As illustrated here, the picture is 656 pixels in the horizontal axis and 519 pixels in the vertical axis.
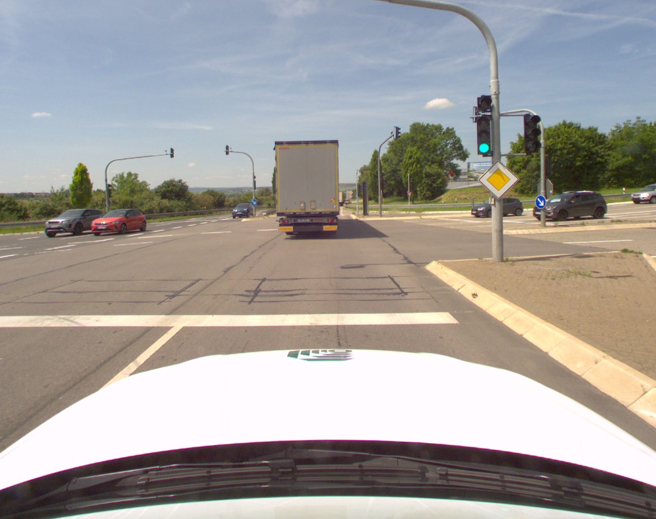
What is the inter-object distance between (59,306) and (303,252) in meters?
7.10

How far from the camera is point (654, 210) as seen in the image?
95.4 feet

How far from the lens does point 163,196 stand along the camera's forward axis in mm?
55657

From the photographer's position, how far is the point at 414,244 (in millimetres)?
13989

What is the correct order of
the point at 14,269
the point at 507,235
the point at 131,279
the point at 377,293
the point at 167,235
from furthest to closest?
the point at 167,235 → the point at 507,235 → the point at 14,269 → the point at 131,279 → the point at 377,293

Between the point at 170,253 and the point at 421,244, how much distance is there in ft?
27.5

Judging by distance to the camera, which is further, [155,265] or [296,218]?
[296,218]

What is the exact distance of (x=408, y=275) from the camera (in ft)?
26.6

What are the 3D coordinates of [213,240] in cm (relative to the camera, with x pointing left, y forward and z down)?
(486, 1666, -83)

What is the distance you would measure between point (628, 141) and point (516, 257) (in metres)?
51.9

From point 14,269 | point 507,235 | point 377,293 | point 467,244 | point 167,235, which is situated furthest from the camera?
point 167,235

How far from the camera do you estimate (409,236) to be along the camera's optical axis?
57.0ft

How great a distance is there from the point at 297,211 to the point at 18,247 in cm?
1264

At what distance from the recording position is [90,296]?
21.8ft

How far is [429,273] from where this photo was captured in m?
8.40

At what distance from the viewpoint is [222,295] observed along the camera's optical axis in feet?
21.7

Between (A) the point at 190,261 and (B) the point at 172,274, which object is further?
(A) the point at 190,261

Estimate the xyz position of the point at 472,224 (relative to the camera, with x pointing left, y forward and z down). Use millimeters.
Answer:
(-8815, 24665, -2166)

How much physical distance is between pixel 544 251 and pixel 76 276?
12.0m

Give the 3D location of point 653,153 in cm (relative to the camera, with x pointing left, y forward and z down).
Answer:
(-3929, 4790, -1281)

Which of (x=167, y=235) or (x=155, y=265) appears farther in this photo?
(x=167, y=235)

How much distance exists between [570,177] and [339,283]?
5339cm

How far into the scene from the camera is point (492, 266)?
832cm
